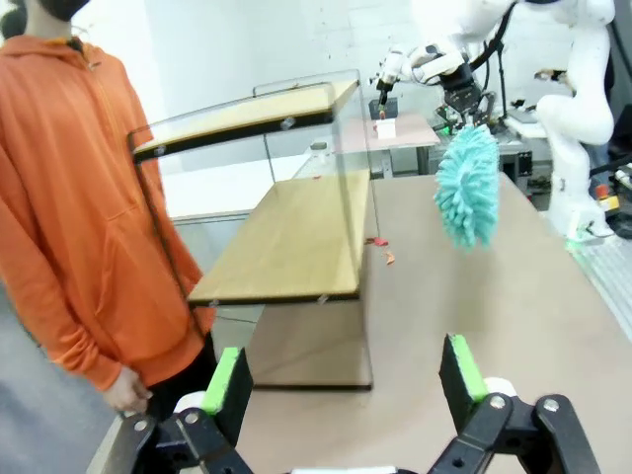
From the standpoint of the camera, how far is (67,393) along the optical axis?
158.5 cm

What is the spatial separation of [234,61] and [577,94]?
2.694m

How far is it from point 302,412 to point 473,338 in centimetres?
26.2

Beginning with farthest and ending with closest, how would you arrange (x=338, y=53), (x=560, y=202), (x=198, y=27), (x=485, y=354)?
(x=338, y=53), (x=198, y=27), (x=560, y=202), (x=485, y=354)

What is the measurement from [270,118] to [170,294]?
45.1 cm

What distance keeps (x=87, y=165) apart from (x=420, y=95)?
3121mm

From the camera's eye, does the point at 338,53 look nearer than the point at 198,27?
No

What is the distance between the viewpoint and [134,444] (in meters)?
0.075

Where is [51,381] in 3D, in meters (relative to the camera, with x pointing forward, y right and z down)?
(1.674, -1.650, 0.869)

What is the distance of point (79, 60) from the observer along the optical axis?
487 millimetres

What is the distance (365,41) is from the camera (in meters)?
2.991

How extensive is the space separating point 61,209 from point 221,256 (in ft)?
0.909

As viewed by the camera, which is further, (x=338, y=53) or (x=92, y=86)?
(x=338, y=53)

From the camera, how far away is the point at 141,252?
0.574m

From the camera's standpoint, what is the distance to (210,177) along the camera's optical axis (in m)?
1.571

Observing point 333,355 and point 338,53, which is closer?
point 333,355

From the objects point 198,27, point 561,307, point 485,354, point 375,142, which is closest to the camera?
point 485,354

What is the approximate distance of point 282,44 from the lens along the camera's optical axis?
308.1cm

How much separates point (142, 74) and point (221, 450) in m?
2.086

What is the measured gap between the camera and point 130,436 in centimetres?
7.8

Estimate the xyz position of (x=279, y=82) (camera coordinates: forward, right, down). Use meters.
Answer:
(3.204, -0.350, -1.540)

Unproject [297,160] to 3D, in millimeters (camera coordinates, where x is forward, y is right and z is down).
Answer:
(1565, -83, -365)

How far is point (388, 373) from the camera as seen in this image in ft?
1.482
